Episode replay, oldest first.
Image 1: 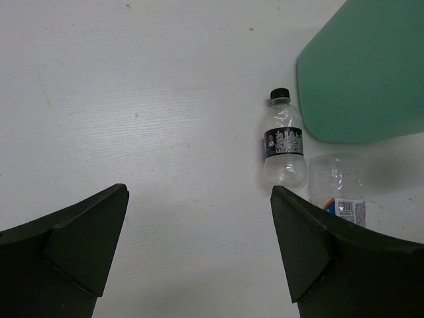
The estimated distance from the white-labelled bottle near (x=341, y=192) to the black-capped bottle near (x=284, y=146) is 6in.
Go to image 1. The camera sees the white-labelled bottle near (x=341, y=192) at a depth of 17in.
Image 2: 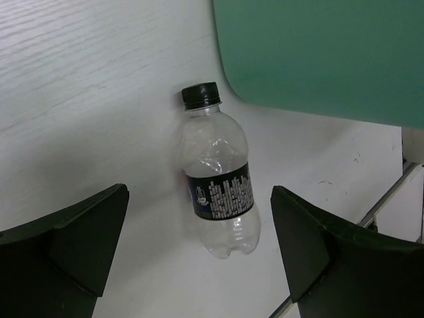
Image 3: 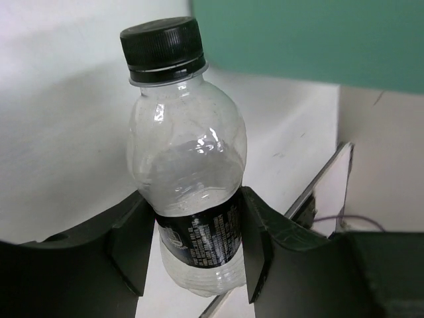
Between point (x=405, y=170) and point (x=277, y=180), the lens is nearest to point (x=277, y=180).
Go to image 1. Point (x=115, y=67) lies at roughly 15in from the camera.
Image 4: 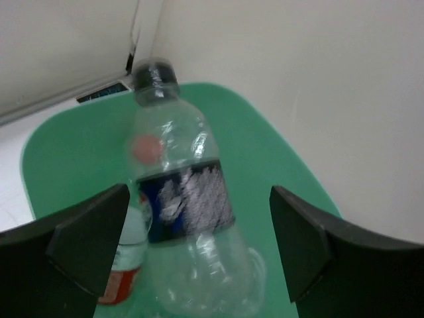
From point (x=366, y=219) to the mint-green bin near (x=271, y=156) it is 15in.
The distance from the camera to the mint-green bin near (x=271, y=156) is 10in.
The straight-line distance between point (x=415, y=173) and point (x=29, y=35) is 25in.
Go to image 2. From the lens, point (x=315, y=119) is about 13in away.
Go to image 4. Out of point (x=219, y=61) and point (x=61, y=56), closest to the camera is point (x=61, y=56).
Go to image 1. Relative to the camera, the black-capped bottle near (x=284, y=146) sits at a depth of 15in.
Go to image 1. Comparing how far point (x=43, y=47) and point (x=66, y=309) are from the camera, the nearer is point (x=66, y=309).
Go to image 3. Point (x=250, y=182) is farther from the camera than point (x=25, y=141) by 8in.
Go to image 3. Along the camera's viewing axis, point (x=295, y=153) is 17in out.
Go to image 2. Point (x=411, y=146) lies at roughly 21in from the camera.
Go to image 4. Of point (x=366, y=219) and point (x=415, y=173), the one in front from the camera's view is point (x=415, y=173).
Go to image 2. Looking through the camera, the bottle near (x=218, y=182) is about 8in away.
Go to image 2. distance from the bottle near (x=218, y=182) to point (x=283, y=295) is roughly 11in
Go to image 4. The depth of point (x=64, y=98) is 19in.
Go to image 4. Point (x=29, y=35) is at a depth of 15in.
